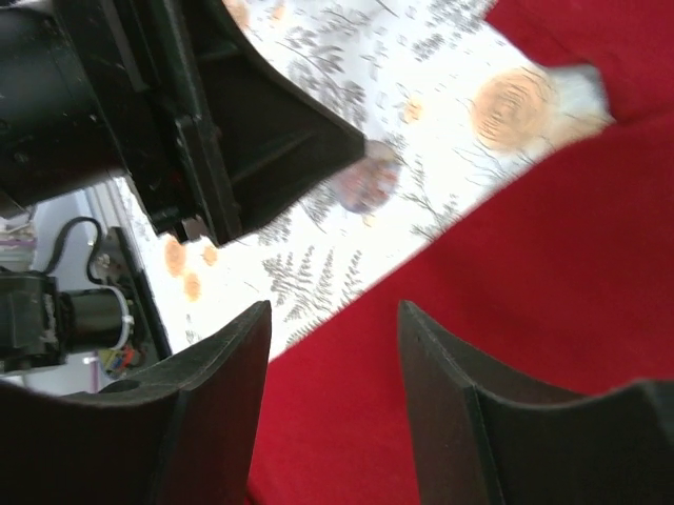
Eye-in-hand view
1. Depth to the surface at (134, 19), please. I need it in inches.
roughly 5 inches
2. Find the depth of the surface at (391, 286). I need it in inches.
roughly 9 inches
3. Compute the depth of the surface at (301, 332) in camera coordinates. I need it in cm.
roughly 28 centimetres
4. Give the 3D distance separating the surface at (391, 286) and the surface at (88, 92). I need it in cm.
roughly 17 centimetres
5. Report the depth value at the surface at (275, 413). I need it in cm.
roughly 29 centimetres
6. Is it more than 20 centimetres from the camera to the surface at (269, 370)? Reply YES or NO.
YES
